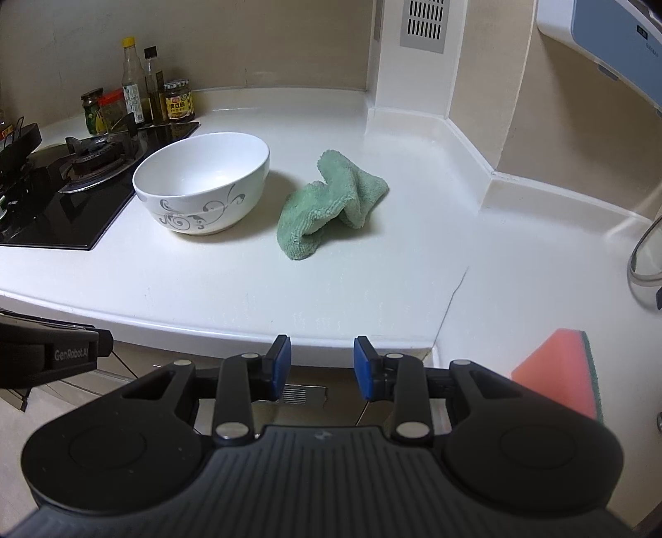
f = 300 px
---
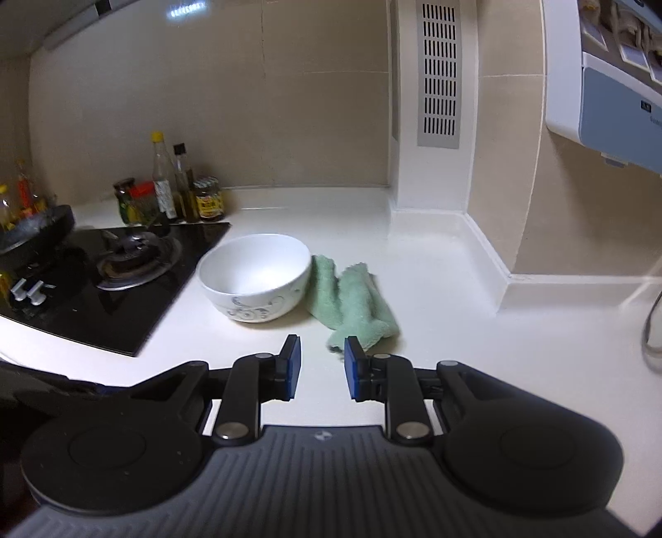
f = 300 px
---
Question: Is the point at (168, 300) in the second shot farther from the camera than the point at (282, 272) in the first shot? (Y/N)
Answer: Y

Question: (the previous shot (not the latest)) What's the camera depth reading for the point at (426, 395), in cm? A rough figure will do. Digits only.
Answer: 7

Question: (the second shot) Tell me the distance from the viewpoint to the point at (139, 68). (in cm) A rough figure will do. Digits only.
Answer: 57

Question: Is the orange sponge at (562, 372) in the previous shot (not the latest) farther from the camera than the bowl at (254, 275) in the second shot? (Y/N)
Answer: N

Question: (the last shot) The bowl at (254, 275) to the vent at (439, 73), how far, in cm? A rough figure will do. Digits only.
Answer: 46

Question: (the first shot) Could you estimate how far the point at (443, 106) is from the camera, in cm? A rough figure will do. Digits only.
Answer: 49

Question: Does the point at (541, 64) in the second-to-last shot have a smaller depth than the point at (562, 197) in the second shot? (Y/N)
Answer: Y

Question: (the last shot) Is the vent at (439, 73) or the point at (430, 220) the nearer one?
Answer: vent at (439, 73)

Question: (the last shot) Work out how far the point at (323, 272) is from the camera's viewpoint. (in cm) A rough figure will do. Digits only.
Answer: 40

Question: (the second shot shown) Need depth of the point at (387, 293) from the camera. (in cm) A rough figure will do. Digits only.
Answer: 45

